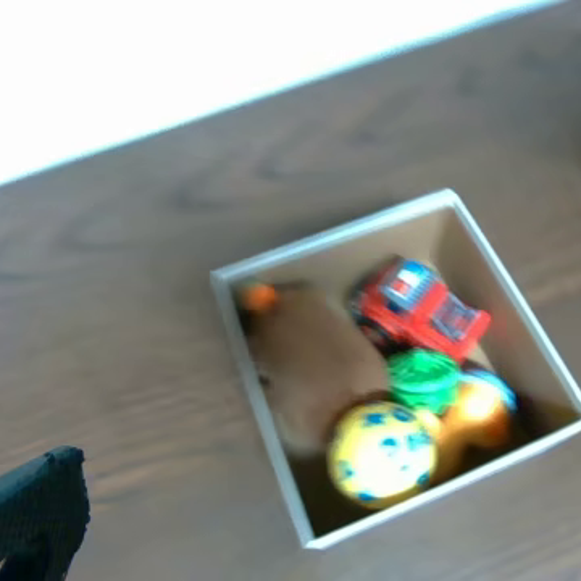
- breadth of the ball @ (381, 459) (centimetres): 6.0
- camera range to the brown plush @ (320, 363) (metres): 0.348
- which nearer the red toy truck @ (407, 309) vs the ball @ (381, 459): ball
